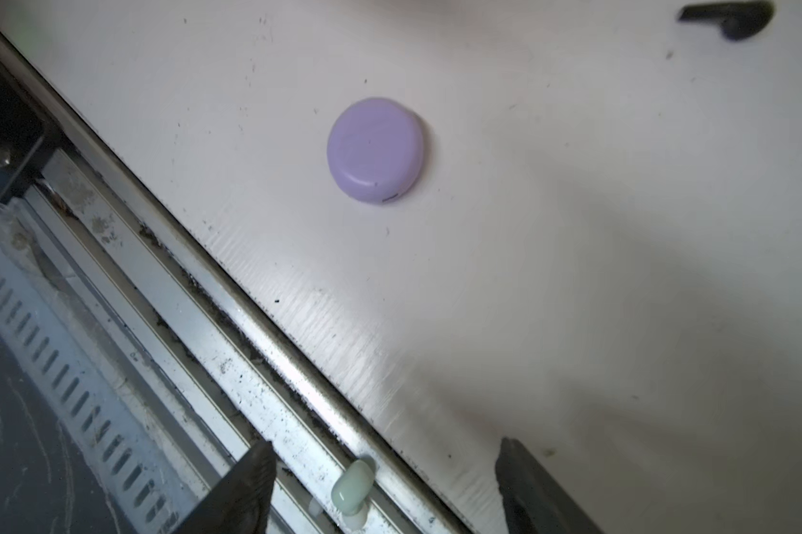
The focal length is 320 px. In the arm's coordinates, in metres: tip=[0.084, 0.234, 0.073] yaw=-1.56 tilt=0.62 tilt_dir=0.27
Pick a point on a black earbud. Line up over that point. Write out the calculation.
Black earbud: at (743, 17)
Going straight down, the gripper lands at: (407, 400)
Offset right in the image ≈ 0.151 m
Offset up in the image ≈ 0.160 m
Image right, in the arm's axes = (cos(yaw), sin(yaw)) = (cos(-1.56), sin(-1.56)) = (0.011, -1.000)
Image up, in the arm's axes = (-sin(yaw), cos(yaw)) = (1.000, 0.011)
Move = offset right · image right + offset up · image up = 0.151 · (0.011, -1.000) + 0.160 · (1.000, 0.011) = (0.162, -0.149) m
Target = tip + move = (0.084, 0.234) + (0.162, -0.149) = (0.246, 0.085) m
Length of the move = √(0.162² + (-0.149)²) = 0.220 m
Lined up before the move (within 0.02 m)? 0.220 ≥ 0.02, so no
